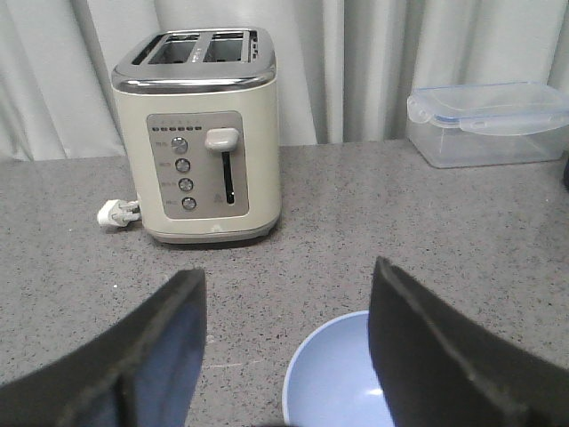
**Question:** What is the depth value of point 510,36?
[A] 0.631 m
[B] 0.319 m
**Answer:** [A] 0.631 m

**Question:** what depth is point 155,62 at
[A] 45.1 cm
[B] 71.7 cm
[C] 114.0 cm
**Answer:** [A] 45.1 cm

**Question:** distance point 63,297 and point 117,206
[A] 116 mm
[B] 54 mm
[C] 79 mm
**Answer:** [A] 116 mm

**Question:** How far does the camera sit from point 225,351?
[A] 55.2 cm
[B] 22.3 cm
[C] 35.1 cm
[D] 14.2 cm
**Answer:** [C] 35.1 cm

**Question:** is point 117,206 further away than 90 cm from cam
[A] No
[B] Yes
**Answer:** [A] No

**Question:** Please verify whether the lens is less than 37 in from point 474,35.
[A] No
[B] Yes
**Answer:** [B] Yes

